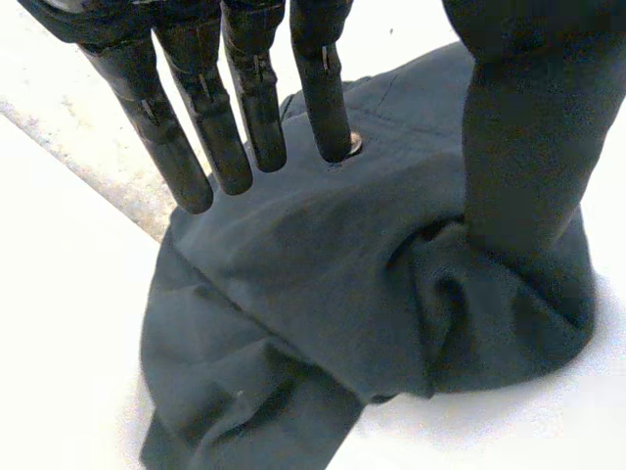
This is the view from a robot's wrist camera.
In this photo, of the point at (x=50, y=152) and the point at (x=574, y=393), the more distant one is the point at (x=50, y=152).
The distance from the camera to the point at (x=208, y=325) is 6.9 in.
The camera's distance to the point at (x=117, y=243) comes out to 13.0 in.
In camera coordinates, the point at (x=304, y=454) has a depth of 5.3 in.
